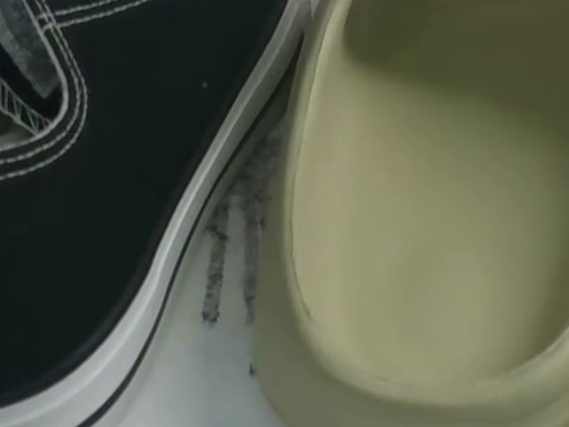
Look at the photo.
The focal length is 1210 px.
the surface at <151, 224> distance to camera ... 33.4 cm
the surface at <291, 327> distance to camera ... 32.3 cm
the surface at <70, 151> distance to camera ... 30.5 cm
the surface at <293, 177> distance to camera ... 34.0 cm
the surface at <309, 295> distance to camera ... 32.3 cm
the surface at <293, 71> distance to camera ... 40.4 cm
